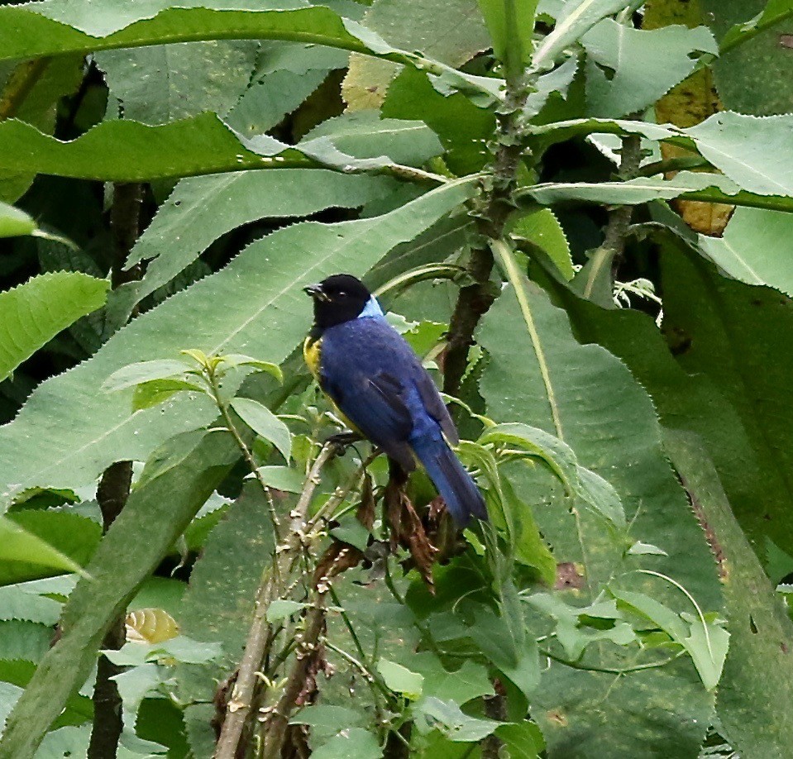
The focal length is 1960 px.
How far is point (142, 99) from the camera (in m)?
1.50
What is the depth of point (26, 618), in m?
1.76
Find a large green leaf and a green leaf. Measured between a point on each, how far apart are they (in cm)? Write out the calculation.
Large green leaf: at (238, 208), depth ≈ 147.6 cm
Green leaf: at (647, 499), depth ≈ 134.7 cm
Gap across the image ≈ 36.0 cm
Depth gap = 147.6 - 134.7 = 12.9 cm
Distance = √(gap across the image² + depth gap²) = √(36.0² + 12.9²) = 38.2 cm
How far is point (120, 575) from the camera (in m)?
1.28
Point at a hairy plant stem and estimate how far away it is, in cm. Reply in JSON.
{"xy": [488, 231], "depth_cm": 145.2}
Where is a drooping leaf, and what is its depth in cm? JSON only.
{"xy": [223, 602], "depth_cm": 137.5}
